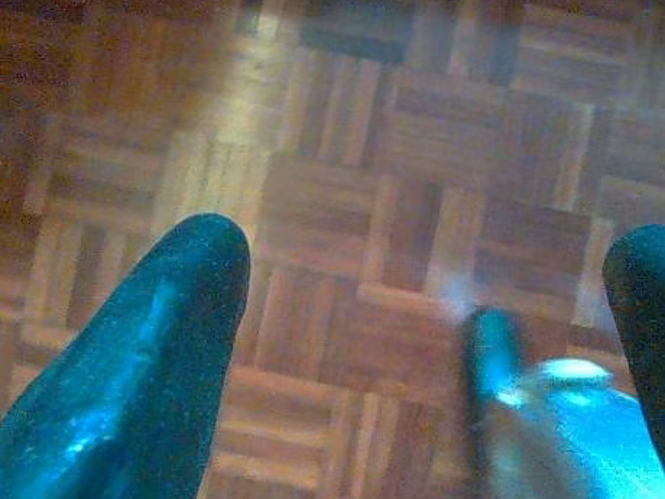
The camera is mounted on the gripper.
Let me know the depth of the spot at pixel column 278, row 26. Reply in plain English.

From where the picture was taken, the spot at pixel column 278, row 26 is about 68.5 centimeters away.

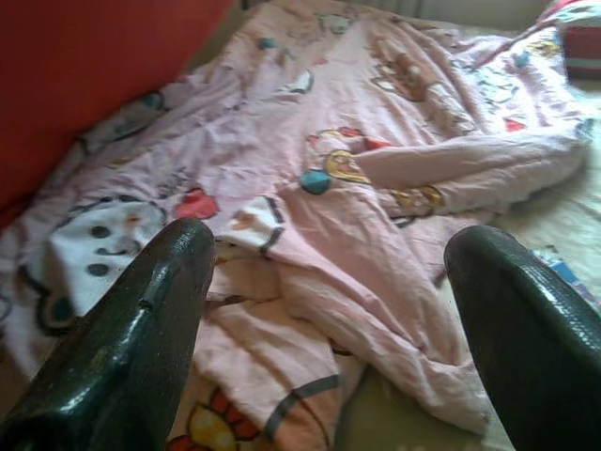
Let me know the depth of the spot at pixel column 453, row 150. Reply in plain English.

From where the picture was taken, the spot at pixel column 453, row 150 is about 56.5 centimeters away.

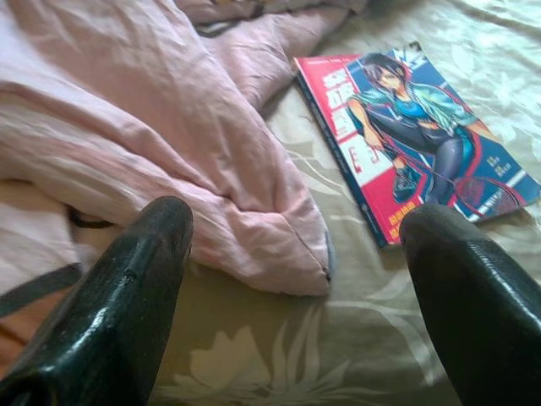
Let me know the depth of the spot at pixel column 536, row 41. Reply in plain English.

From where the picture was taken, the spot at pixel column 536, row 41 is about 43.8 centimeters away.

